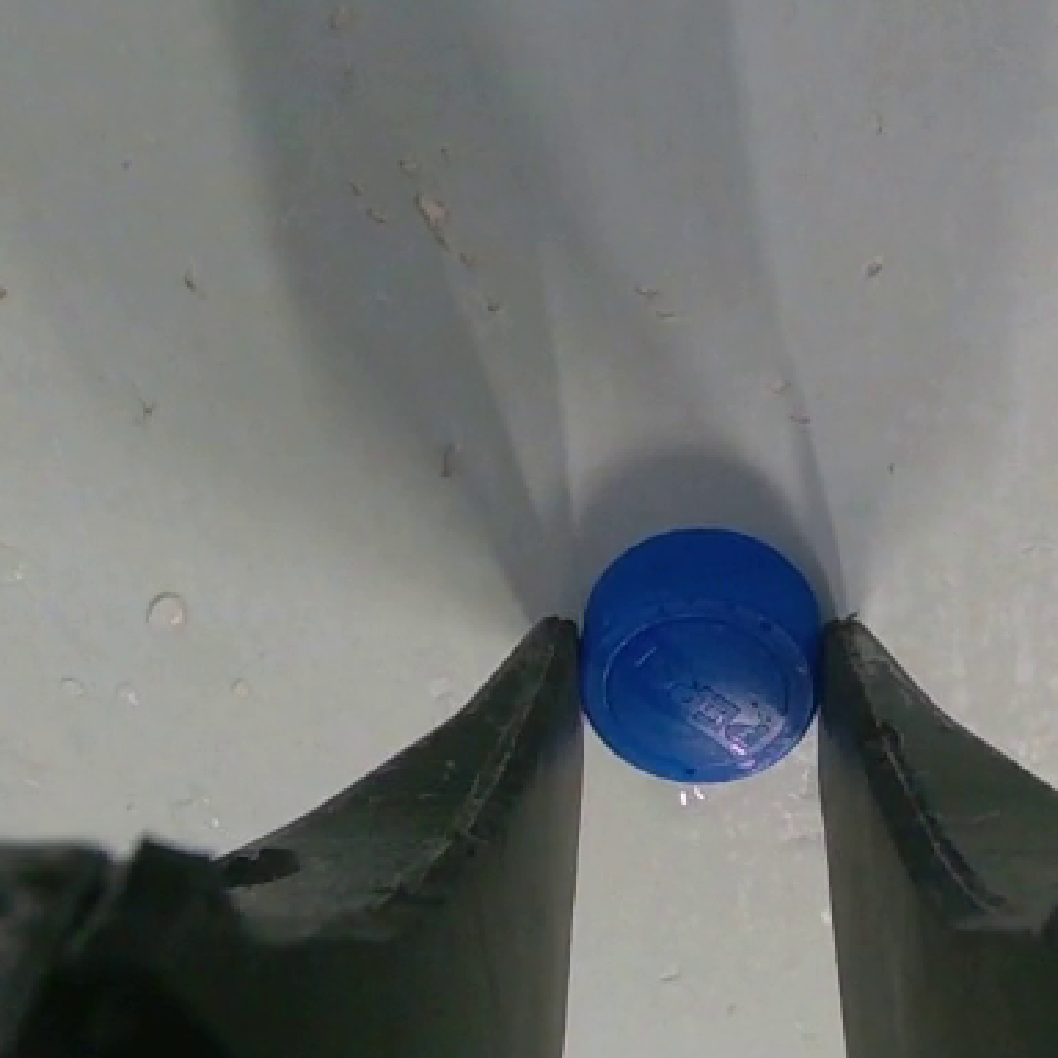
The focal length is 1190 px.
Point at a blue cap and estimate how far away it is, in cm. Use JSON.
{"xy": [703, 613], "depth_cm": 13.5}
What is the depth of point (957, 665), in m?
0.153
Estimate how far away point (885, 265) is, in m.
0.129
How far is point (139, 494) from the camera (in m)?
0.144
